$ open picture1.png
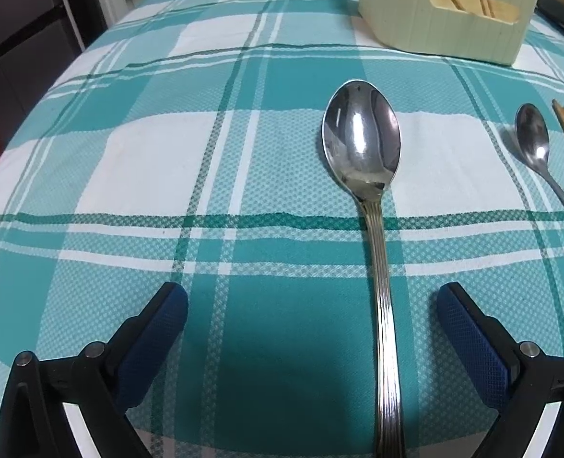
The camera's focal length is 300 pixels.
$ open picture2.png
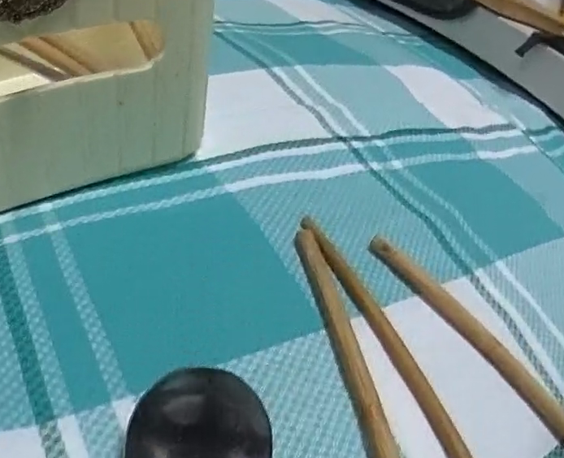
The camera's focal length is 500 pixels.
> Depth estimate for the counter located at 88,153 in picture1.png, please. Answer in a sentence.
The distance between the lens and the counter located at 88,153 in picture1.png is 6.6in.
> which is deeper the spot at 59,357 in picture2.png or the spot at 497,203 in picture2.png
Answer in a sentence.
Of the spot at 59,357 in picture2.png and the spot at 497,203 in picture2.png, the more distant from the viewpoint is the spot at 497,203 in picture2.png.
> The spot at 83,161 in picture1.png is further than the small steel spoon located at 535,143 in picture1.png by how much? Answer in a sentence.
From the viewpoint, the spot at 83,161 in picture1.png is farther than the small steel spoon located at 535,143 in picture1.png by approximately 1.6in.
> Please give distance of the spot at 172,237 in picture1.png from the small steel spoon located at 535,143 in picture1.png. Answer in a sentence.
From the spot at 172,237 in picture1.png to the small steel spoon located at 535,143 in picture1.png it is 8.2in.
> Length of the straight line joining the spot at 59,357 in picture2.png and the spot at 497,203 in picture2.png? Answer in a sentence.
Measured point to point, the spot at 59,357 in picture2.png and the spot at 497,203 in picture2.png are 8.8in apart.
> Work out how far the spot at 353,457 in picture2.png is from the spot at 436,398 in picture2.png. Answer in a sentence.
distance from the spot at 353,457 in picture2.png to the spot at 436,398 in picture2.png is roughly 1.4in
